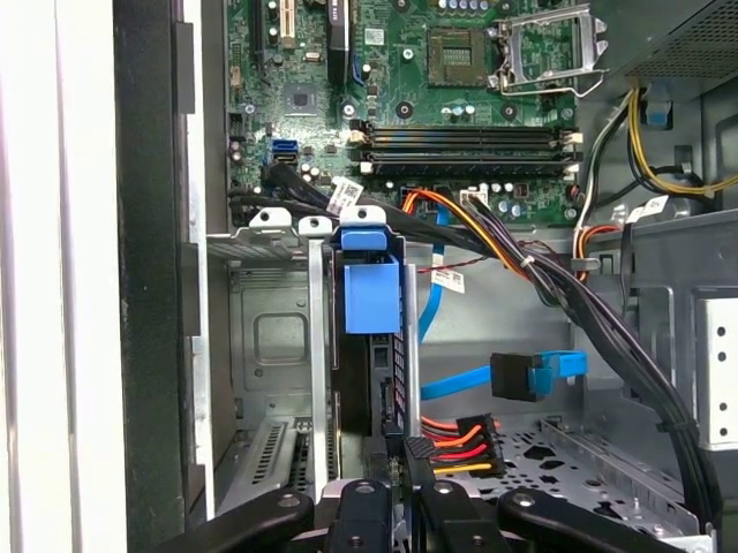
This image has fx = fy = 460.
Question: Length of the straight line joining the disk near [385, 380] and the motherboard near [462, 104]?
Answer: Roughly 0.227 meters in a straight line.

Question: Length of the straight line joining the spot at [58, 454] and the spot at [544, 186]?
Answer: Roughly 0.392 meters in a straight line.

Question: Length of the straight line joining the spot at [558, 298] and the spot at [526, 345]?
Answer: Roughly 0.090 meters in a straight line.

Question: Length of the straight line joining the spot at [145, 290] and the spot at [291, 415]?
Answer: Roughly 0.196 meters in a straight line.

Question: Distance of the disk near [385, 380] from the lens?
Answer: I'd say 0.179 meters.

